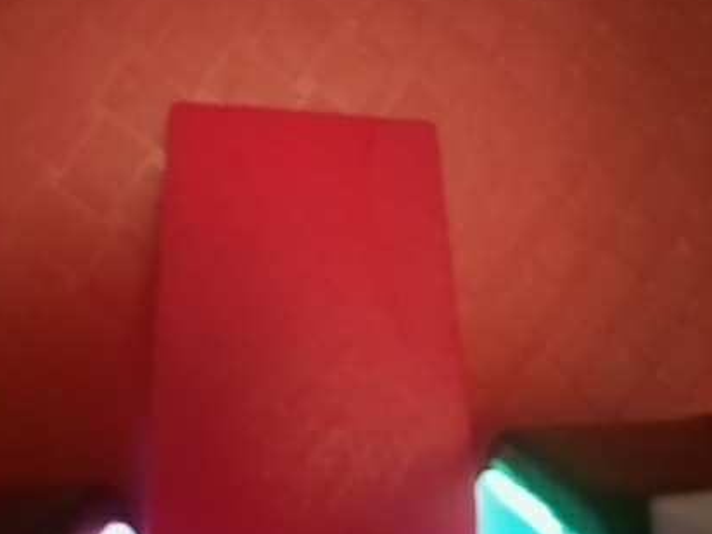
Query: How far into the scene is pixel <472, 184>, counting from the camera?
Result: about 6.9 centimetres
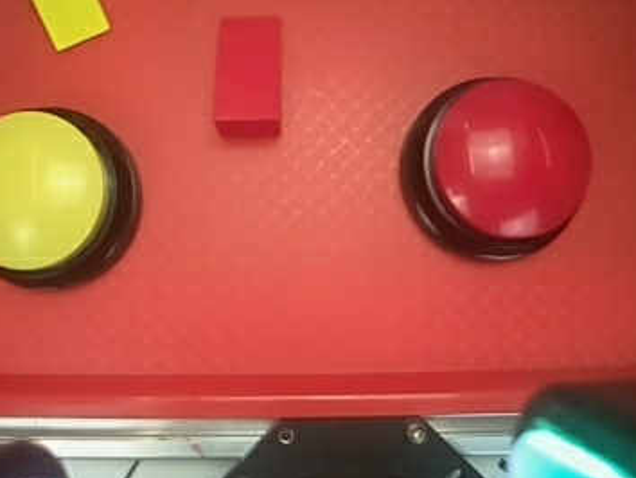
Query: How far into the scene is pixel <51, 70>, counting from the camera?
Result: about 29.0 centimetres
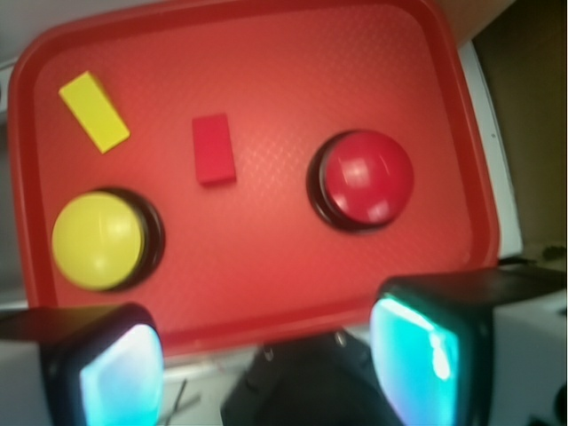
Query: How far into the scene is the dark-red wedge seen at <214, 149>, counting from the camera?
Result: about 22.8 centimetres
